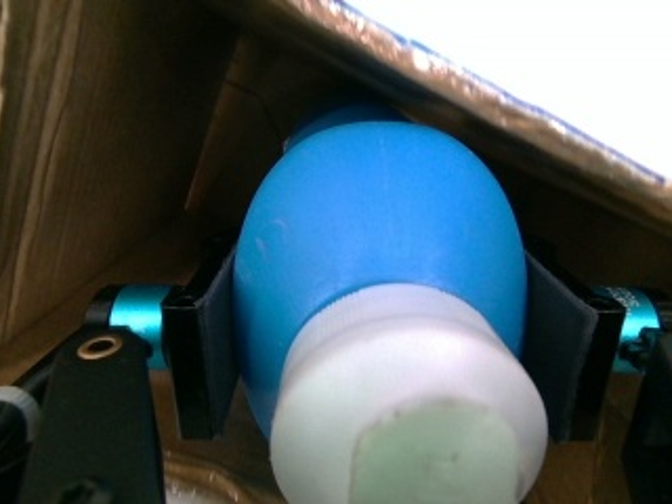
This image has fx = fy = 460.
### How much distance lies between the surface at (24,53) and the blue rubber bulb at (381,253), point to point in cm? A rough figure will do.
About 7cm

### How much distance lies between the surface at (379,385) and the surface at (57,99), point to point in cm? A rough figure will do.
About 8cm

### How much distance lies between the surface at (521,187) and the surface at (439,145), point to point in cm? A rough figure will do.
About 14cm

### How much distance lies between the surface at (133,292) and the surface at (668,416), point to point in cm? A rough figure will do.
About 9cm

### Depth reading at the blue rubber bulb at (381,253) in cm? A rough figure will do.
About 8cm

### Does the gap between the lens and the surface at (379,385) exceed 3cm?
Yes

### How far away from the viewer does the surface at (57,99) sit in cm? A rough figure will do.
About 9cm

